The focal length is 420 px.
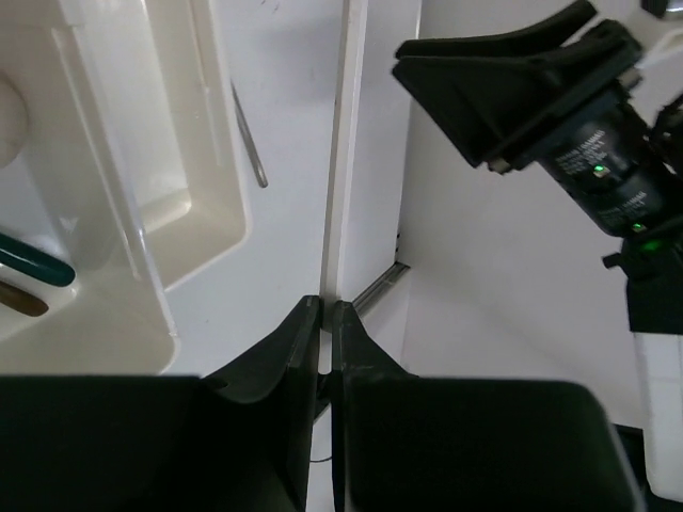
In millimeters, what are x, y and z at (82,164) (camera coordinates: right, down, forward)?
(-123, -45, 197)

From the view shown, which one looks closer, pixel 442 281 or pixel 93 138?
pixel 93 138

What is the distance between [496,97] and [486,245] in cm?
49.5

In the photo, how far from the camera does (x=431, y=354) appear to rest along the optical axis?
2.908 ft

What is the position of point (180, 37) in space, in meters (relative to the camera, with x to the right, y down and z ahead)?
(-0.097, -0.135, 0.251)

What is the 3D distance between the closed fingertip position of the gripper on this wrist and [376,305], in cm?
57.7

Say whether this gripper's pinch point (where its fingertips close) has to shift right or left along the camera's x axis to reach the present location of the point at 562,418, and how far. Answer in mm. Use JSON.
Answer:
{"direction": "right", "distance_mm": 23}

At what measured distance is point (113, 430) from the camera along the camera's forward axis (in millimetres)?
32

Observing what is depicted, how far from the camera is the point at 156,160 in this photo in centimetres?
29.4

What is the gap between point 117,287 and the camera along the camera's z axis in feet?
0.811

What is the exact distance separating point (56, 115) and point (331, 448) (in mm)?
206

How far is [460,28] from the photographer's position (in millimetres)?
587

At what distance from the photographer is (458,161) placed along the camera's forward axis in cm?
67.2

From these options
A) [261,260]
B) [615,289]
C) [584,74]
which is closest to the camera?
[584,74]

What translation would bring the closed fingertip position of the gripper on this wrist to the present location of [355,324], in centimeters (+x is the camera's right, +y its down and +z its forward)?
(1.0, 0.1, -3.6)

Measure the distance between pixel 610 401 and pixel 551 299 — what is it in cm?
20.9

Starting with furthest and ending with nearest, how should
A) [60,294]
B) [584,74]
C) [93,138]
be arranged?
[60,294], [584,74], [93,138]

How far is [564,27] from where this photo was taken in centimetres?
25.9

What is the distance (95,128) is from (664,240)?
0.328 metres

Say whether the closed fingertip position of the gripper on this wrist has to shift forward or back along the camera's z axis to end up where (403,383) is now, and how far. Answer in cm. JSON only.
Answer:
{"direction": "back", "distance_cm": 11.5}

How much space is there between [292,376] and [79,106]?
0.165 meters

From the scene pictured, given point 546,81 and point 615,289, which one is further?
point 615,289

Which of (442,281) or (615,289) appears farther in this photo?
(442,281)

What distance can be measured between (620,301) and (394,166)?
39.8cm

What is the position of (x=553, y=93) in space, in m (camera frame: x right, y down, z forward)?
(0.118, -0.093, 0.232)

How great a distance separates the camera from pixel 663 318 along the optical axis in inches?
11.31

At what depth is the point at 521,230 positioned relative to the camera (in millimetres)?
665
